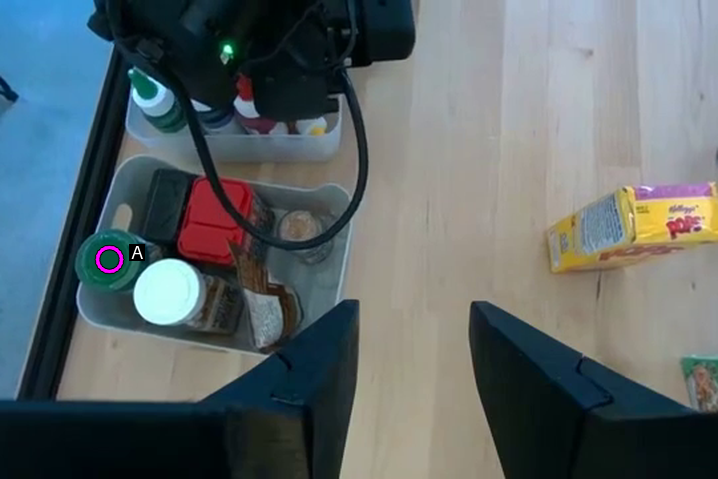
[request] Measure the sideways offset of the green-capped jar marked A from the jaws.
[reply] 192 millimetres to the left
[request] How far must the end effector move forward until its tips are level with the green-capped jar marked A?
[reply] About 174 millimetres
